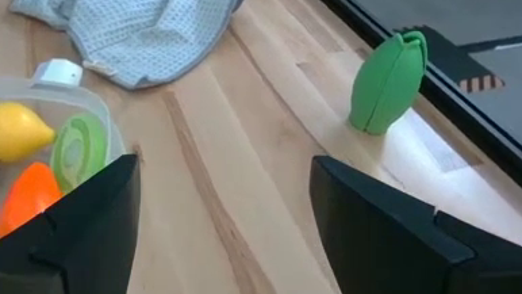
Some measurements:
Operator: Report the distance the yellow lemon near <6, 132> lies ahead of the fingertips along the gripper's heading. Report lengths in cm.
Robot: 18.4 centimetres
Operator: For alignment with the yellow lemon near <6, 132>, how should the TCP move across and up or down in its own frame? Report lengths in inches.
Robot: 5.6 inches left and 2.9 inches down
